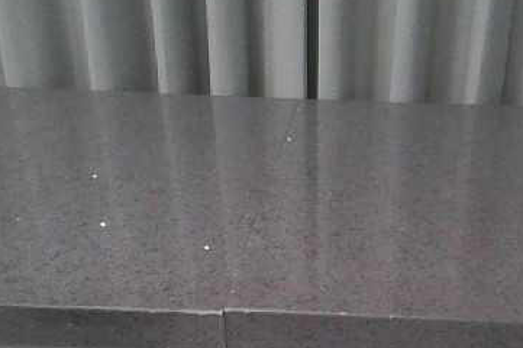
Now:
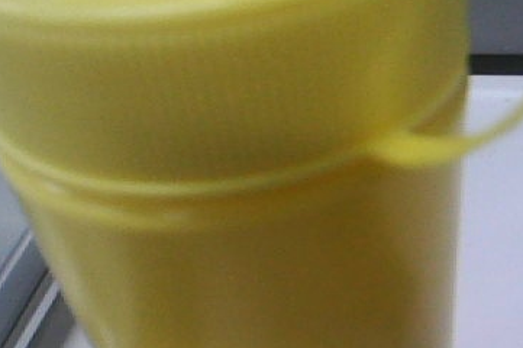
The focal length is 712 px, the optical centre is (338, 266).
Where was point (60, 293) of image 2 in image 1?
out of view
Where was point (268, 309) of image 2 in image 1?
out of view
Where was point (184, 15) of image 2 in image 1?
out of view
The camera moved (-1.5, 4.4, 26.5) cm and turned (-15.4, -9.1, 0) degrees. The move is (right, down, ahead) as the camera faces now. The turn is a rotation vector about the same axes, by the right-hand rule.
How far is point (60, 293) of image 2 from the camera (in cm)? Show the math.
Same point in image 1: out of view, so can't triangulate
Depth ≈ 25.9 cm
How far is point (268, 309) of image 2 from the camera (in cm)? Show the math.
Same point in image 1: out of view, so can't triangulate
Depth ≈ 8.7 cm
